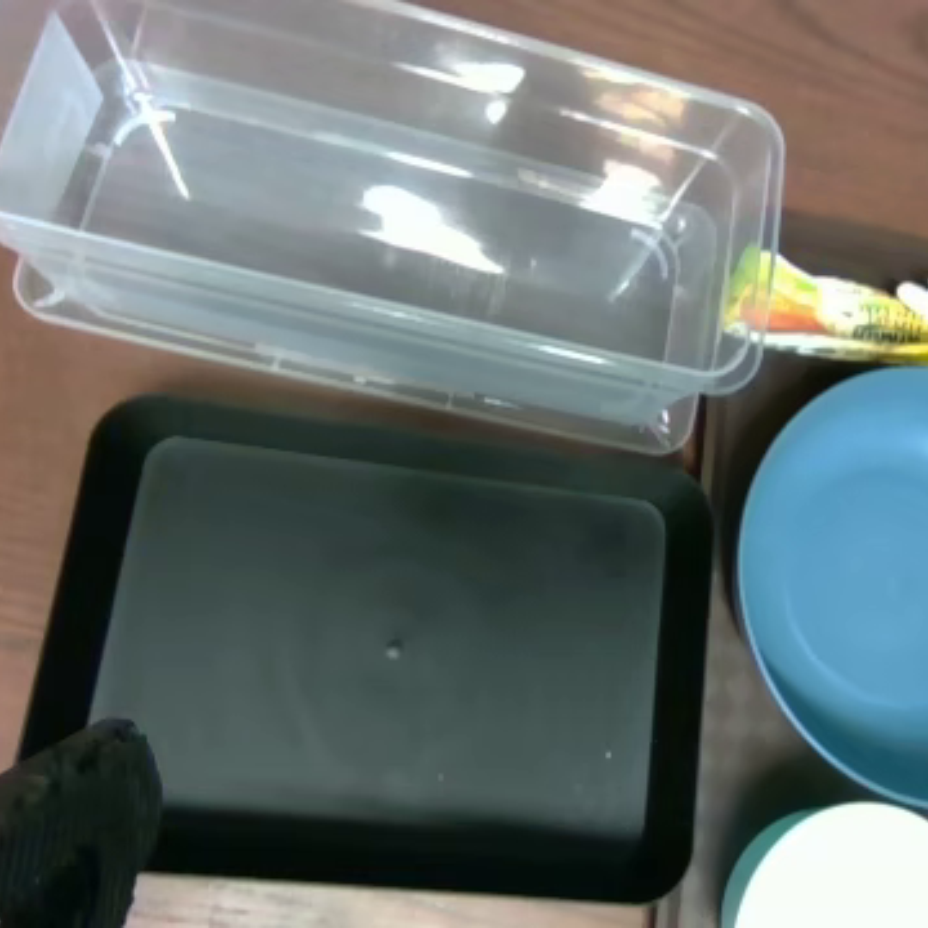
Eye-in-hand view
left/right shift for the black tray @ 380,614	left by 7.5 centimetres
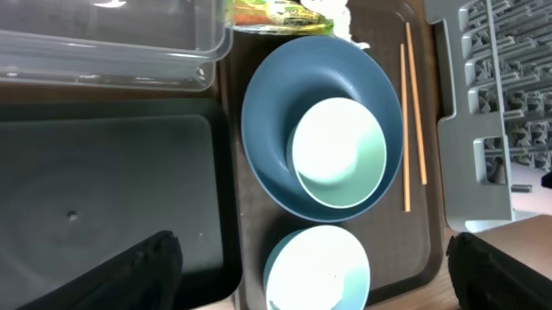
left/right shift for the black tray @ 112,171	left by 18.3 centimetres
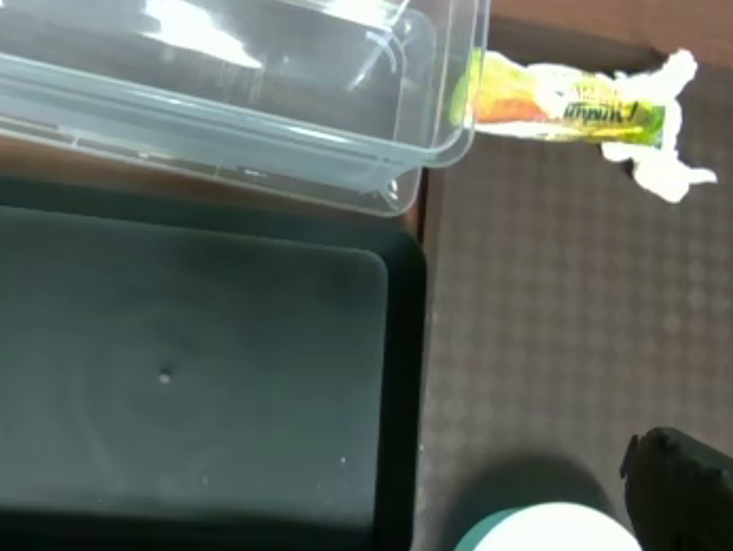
left/right shift for the black tray @ 159,344	left by 7.5 centimetres
